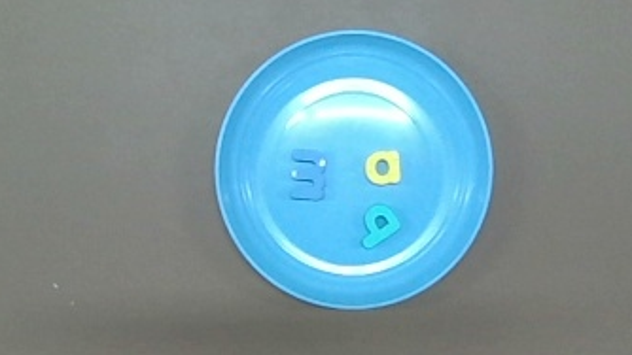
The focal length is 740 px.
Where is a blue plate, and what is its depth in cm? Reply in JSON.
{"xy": [351, 70], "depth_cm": 52.6}
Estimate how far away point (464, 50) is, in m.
0.535
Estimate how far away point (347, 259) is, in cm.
55.0
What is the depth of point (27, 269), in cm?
55.6
